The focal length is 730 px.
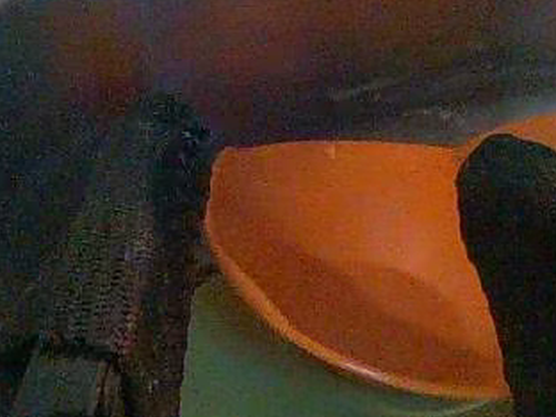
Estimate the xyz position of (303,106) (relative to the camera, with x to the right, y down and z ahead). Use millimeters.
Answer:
(17, -66, 461)

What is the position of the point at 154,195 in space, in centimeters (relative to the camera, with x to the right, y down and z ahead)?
(-1.4, -0.1, 8.1)

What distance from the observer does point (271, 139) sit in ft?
1.513

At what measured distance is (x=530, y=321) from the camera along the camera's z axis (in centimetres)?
8.3

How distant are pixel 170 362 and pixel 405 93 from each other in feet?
1.443

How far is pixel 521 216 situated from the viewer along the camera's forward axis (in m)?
0.087

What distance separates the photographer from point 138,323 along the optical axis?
2.65 inches

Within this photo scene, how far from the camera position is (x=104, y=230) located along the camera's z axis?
74mm

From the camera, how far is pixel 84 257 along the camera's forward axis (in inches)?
2.79

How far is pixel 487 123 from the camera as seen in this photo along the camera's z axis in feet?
1.690

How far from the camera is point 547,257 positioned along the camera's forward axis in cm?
8.0

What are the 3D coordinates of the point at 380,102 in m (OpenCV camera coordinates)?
(0.071, -0.072, 0.489)

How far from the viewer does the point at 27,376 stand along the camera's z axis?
0.063 m
